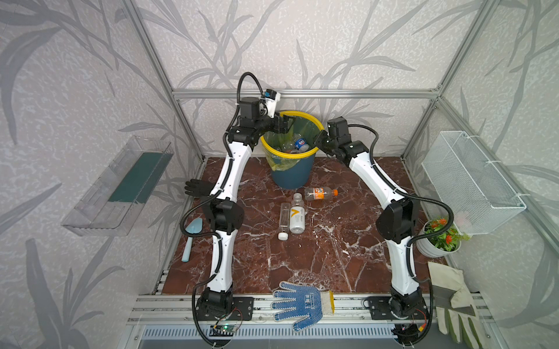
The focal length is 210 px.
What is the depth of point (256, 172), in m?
1.174
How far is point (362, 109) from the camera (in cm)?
107.0
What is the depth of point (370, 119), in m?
1.111
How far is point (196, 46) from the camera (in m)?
0.836
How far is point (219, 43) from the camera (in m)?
0.834
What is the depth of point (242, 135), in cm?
65.3
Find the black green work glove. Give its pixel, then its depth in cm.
(197, 188), 108.2 cm
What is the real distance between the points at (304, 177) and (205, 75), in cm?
65.9
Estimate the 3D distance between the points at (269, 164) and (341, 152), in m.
0.359
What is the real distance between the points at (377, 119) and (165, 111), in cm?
102.1
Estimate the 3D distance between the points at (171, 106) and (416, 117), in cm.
120.0
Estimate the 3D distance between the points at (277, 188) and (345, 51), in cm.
68.0
